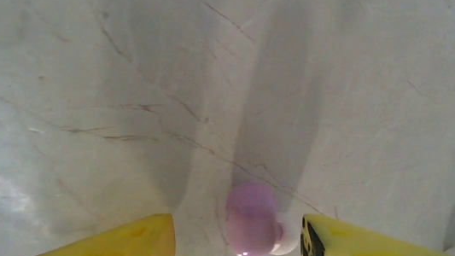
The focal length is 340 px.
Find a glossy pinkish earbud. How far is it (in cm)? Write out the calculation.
Location: (259, 231)
Opposite edges: (257, 184), (266, 254)
Span in pixels = √((266 − 257)² + (254 − 184)²) = 71 px
True span ≈ 1.9 cm
Depth = focal length × true span ÷ span in pixels = 340 × 1.9 ÷ 71 = 9.1 cm
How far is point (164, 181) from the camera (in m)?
0.09
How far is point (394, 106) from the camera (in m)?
0.11
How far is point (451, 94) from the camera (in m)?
0.12
